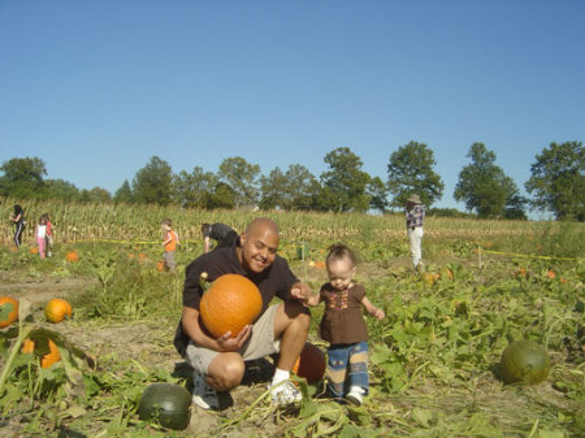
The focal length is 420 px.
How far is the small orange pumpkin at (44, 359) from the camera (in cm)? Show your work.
Edge pixels: (21, 352), (59, 352)
Actual size ≈ 27.0 cm
Size in the image = 59 - 21 = 38 px
Depth = focal length * actual size / size in the image = 420 * 27.0 / 38 = 298.4 cm
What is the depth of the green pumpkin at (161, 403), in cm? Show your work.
Edge pixels: (138, 406), (190, 406)
Actual size ≈ 32.9 cm
Size in the image = 190 - 138 = 52 px
Depth = focal length * actual size / size in the image = 420 * 32.9 / 52 = 265.7 cm
